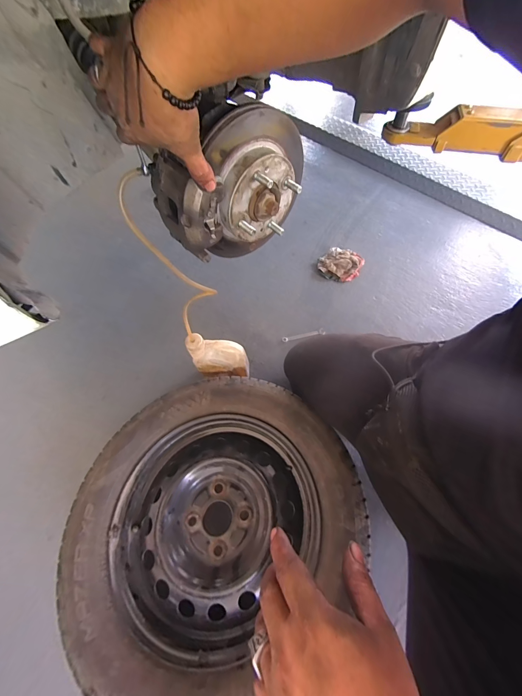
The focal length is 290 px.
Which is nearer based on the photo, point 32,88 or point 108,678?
point 32,88

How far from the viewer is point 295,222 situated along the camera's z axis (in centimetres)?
114.3

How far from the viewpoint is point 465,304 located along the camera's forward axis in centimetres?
90.0

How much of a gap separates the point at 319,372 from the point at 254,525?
1.067 ft

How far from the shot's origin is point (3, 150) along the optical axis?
0.417m

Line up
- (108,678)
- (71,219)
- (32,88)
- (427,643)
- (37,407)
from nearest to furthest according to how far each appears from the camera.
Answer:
(427,643), (32,88), (108,678), (37,407), (71,219)

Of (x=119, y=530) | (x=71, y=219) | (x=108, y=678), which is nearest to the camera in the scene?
(x=108, y=678)

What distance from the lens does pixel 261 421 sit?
646 millimetres

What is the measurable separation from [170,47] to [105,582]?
73.8 centimetres

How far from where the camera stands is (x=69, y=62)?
402 mm

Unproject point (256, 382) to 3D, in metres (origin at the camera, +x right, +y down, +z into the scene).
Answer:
(-0.004, 0.077, 0.680)

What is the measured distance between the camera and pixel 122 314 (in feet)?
3.295

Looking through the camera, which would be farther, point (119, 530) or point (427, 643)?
point (119, 530)

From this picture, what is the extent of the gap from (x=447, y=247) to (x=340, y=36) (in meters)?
1.055

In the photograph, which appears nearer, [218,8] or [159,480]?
[218,8]

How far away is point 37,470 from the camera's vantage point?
0.782m

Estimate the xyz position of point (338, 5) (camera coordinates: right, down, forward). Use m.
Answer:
(0.057, -0.249, 0.189)

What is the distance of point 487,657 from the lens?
0.276 metres

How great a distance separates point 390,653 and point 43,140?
0.694m

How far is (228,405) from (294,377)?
0.557 ft

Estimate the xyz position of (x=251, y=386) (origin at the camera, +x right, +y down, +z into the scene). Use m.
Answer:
(-0.016, 0.083, 0.663)

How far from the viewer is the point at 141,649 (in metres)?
0.504

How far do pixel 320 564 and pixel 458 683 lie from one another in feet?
0.884
